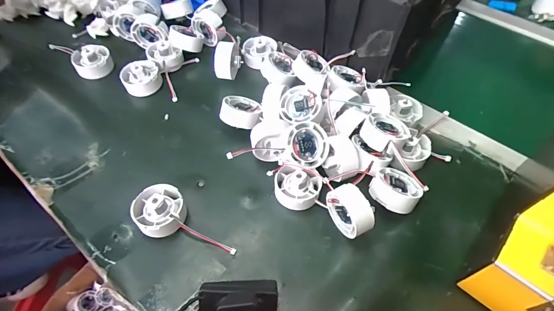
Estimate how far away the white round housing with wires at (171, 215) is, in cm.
35.6
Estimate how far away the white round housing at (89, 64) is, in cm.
52.7
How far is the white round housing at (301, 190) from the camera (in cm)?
38.6
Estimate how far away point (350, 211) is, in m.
0.343
